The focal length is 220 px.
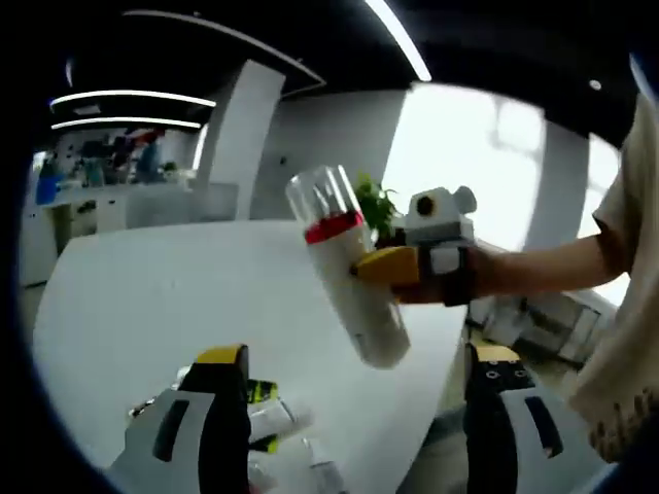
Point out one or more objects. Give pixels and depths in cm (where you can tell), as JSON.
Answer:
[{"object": "white pump bottle", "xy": [344, 269], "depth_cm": 14.9}, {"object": "desk", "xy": [154, 298]}]

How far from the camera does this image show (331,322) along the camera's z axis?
0.472 m

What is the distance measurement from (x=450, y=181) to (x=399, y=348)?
2.292m

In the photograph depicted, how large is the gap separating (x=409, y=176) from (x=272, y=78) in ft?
7.210

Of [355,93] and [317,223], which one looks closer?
[317,223]

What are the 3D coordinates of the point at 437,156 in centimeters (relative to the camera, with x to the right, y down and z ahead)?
(93.1, -103.6, 205.7)

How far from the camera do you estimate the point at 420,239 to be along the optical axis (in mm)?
243

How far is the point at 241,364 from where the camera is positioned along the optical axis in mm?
85

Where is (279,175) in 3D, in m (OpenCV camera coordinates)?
(-1.072, -1.180, 3.043)

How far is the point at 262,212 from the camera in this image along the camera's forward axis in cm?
328.4

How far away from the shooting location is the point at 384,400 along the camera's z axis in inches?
11.40

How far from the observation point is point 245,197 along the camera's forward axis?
8.650ft

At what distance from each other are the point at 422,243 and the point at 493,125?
2.432 metres

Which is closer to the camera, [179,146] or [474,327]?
[474,327]

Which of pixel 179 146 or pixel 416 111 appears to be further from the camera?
pixel 179 146

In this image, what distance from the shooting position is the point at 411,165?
2.210 m

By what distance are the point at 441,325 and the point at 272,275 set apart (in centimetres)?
50.9

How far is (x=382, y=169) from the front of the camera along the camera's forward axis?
2.370 metres
